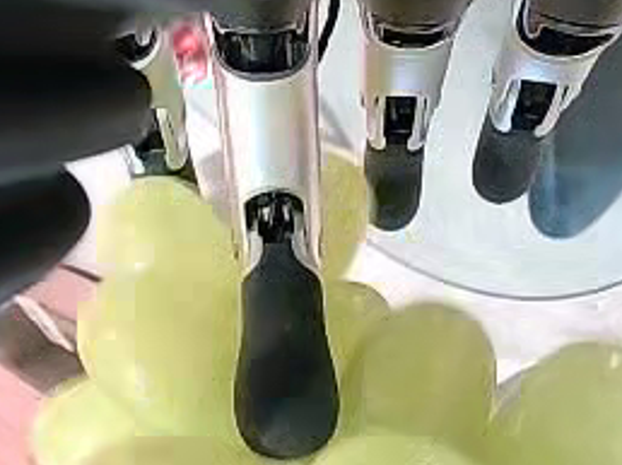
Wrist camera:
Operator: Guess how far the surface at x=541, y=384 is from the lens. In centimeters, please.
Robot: approx. 7.5 centimeters
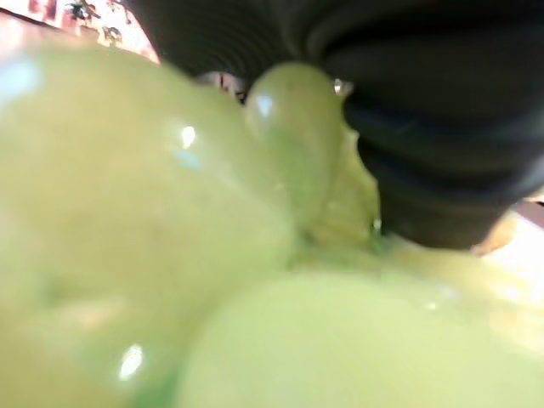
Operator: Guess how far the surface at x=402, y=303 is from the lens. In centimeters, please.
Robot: approx. 4.9 centimeters
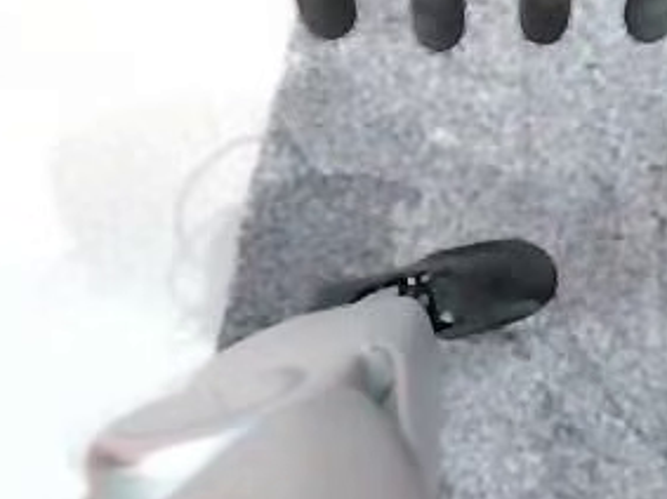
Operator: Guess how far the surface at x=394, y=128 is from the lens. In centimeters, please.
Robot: approx. 60.8 centimeters
